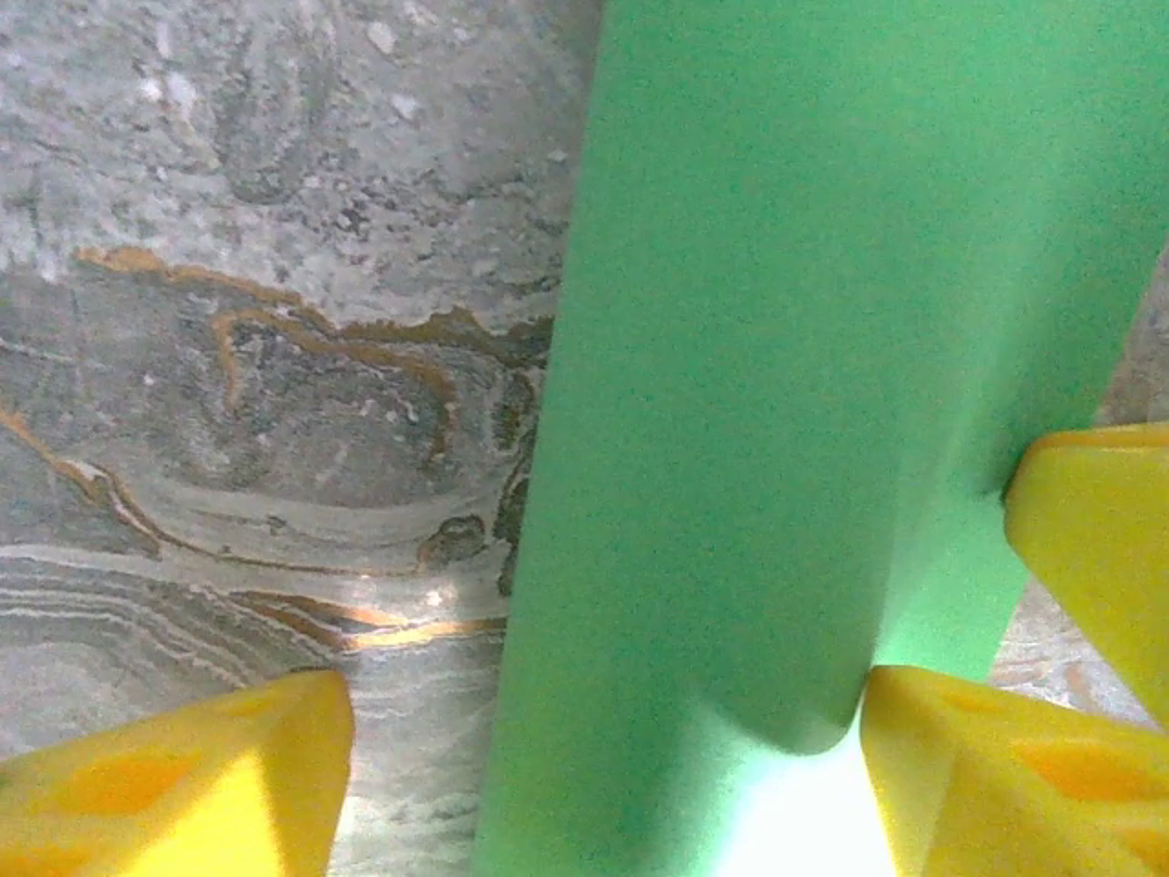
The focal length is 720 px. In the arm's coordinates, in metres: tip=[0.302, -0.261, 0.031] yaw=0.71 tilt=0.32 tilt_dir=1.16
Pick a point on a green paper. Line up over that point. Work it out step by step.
Green paper: at (870, 223)
Where the gripper would land: (603, 709)
Gap right in the image ≈ 0.029 m
Gap up in the image ≈ 0.060 m
Image right, in the arm's axes = (cos(yaw), sin(yaw)) = (cos(0.71), sin(0.71)) = (0.758, 0.652)
Image up, in the arm's axes = (-sin(yaw), cos(yaw)) = (-0.652, 0.758)
Move = gap right × image right + gap up × image up = 0.029 × (0.758, 0.652) + 0.060 × (-0.652, 0.758) = (-0.017, 0.064) m
New position = tip + move = (0.302, -0.261) + (-0.017, 0.064) = (0.285, -0.197) m
Distance to move = √((-0.017)² + 0.064²) = 0.066 m
Lined up to begin with (within 0.02 m)? 0.066 ≥ 0.02, so no
